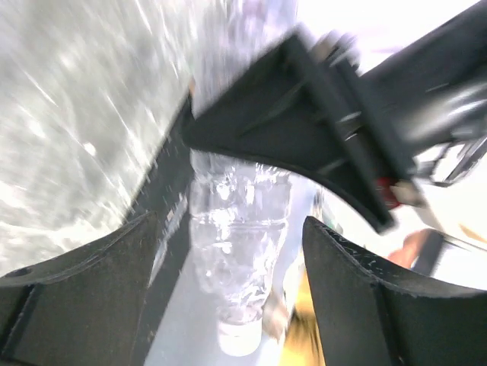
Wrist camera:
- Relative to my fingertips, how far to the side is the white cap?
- Right by 4 millimeters
